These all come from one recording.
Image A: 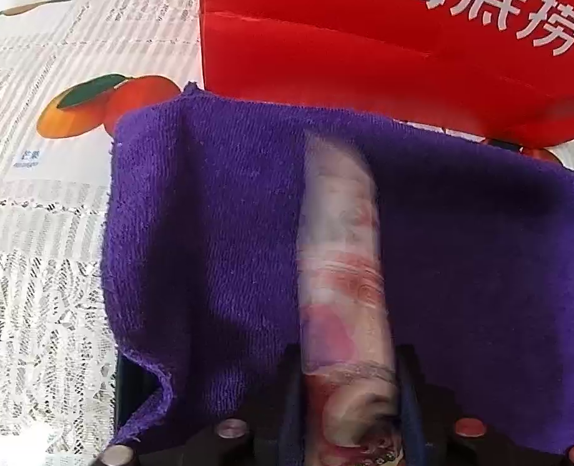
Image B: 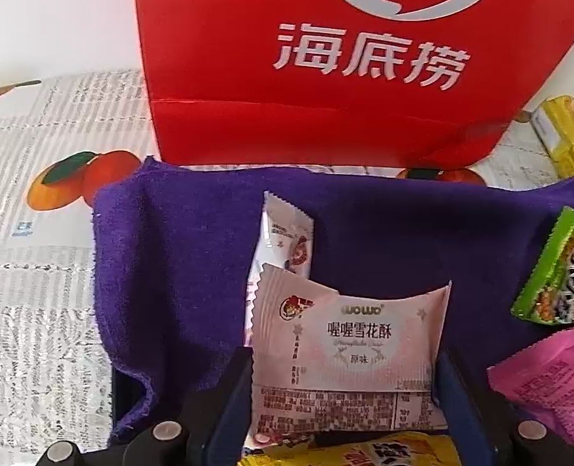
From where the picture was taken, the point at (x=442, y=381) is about 10.1 cm away.
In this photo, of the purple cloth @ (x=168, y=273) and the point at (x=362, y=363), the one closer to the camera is the point at (x=362, y=363).
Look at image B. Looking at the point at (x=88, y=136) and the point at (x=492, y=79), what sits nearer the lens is the point at (x=492, y=79).
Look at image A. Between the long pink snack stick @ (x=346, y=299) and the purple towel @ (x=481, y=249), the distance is 9.1 cm.
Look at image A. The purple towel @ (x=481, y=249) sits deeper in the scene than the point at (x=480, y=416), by 3.1 cm.
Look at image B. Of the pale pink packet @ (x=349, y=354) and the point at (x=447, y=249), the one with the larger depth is the point at (x=447, y=249).
